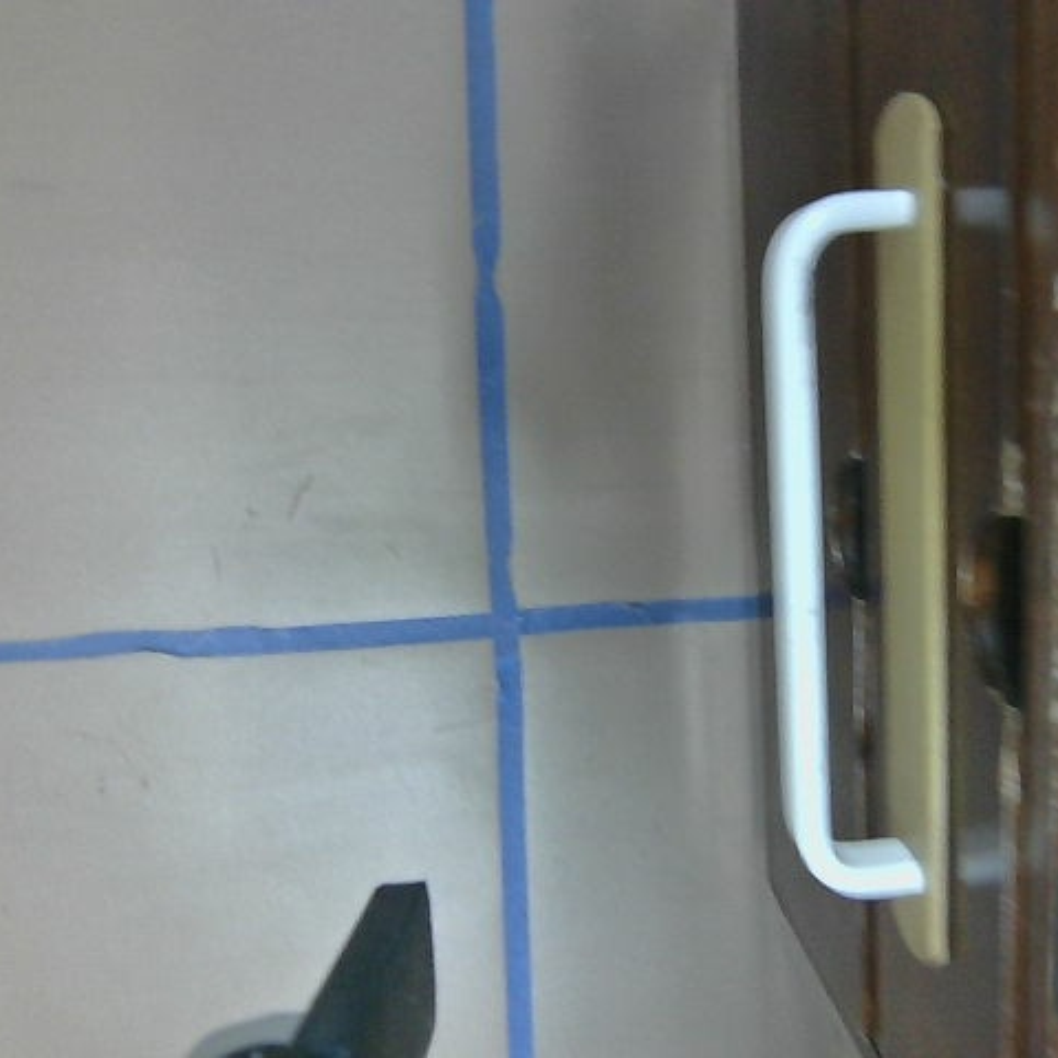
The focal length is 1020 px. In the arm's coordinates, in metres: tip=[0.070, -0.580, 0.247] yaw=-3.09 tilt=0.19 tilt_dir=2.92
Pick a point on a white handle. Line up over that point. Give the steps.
White handle: pixel (878, 869)
Going straight down, the gripper lands at: (576, 583)
Error right in the picture: about 0.058 m
Error up in the picture: about -0.043 m
Picture right, in the arm's axes = (cos(yaw), sin(yaw)) = (cos(-3.09), sin(-3.09)) = (-0.999, -0.052)
Picture up, in the arm's axes = (-sin(yaw), cos(yaw)) = (0.052, -0.999)
Move = error right * picture right + error up * picture up = 0.058 * (-0.999, -0.052) + (-0.043) * (0.052, -0.999) = (-0.060, 0.040) m
Goal = tip + move = (0.070, -0.580) + (-0.060, 0.040) = (0.010, -0.540) m
Length of the move = sqrt((-0.060)^2 + 0.040^2) = 0.072 m
Lined up before moving (within 0.02 m)? 0.072 >= 0.02, so no
